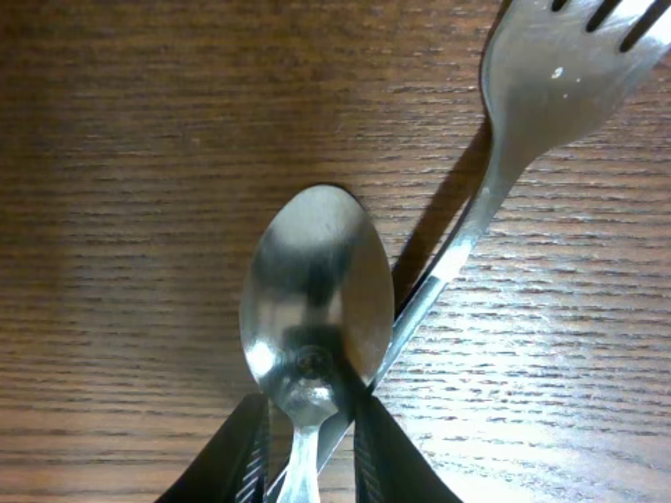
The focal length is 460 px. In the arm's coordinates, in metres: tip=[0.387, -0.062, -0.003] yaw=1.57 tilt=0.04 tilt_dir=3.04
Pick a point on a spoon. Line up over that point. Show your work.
Spoon: at (318, 292)
Spot straight below the gripper: (305, 416)
Offset right in the picture: about 0.002 m
Offset up in the picture: about 0.028 m
Picture right, in the arm's axes = (cos(yaw), sin(yaw)) = (cos(1.57), sin(1.57)) = (0.001, 1.000)
Picture up, in the arm's axes = (-sin(yaw), cos(yaw)) = (-1.000, 0.001)
Move = offset right * picture right + offset up * picture up = 0.002 * (0.001, 1.000) + 0.028 * (-1.000, 0.001) = (-0.028, 0.002) m
Goal = tip + move = (0.387, -0.062) + (-0.028, 0.002) = (0.359, -0.060) m
Length of the move = sqrt((-0.028)^2 + 0.002^2) = 0.028 m
Lined up to begin with (within 0.02 m)? 0.028 >= 0.02, so no
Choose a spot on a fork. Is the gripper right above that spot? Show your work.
Fork: at (576, 49)
Spot straight below the gripper: (305, 416)
Offset right in the picture: about 0.043 m
Offset up in the picture: about 0.071 m
Picture right, in the arm's axes = (cos(yaw), sin(yaw)) = (cos(1.57), sin(1.57)) = (0.001, 1.000)
Picture up, in the arm's axes = (-sin(yaw), cos(yaw)) = (-1.000, 0.001)
Move = offset right * picture right + offset up * picture up = 0.043 * (0.001, 1.000) + 0.071 * (-1.000, 0.001) = (-0.071, 0.043) m
Goal = tip + move = (0.387, -0.062) + (-0.071, 0.043) = (0.316, -0.019) m
Length of the move = sqrt((-0.071)^2 + 0.043^2) = 0.083 m
Lined up (within 0.02 m)? 0.083 >= 0.02, so no
